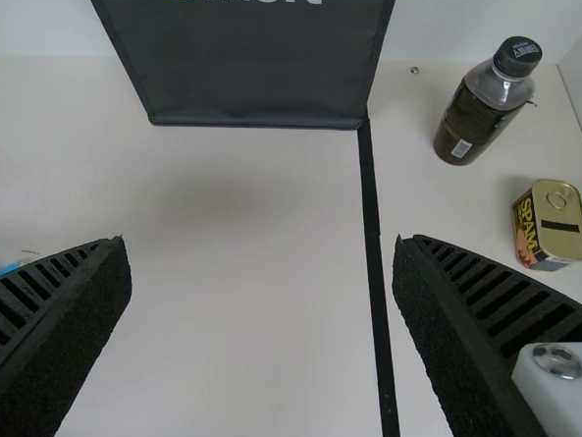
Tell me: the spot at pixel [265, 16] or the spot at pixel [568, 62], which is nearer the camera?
the spot at pixel [265, 16]
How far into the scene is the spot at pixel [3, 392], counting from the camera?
about 6 centimeters
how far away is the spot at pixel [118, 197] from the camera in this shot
about 49 centimeters
